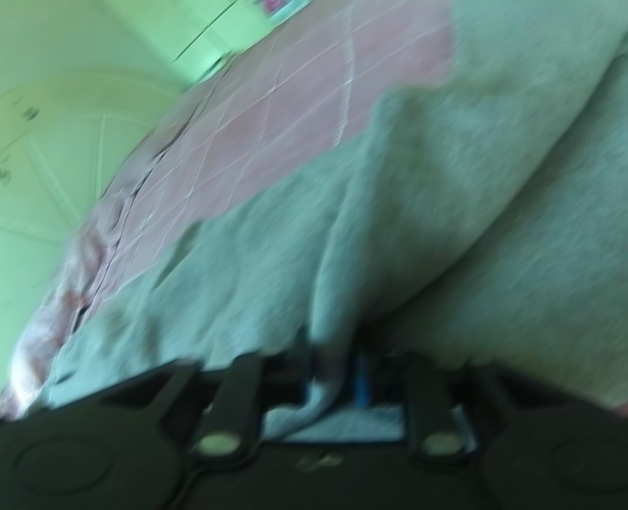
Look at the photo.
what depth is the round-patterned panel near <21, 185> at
approximately 991 mm
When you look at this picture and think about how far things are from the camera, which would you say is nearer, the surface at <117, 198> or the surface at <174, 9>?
the surface at <117, 198>
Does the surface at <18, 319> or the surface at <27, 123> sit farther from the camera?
the surface at <27, 123>
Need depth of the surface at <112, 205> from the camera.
approximately 895 mm
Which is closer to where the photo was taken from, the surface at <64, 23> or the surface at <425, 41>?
the surface at <425, 41>
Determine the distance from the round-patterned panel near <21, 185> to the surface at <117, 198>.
approximately 483 mm
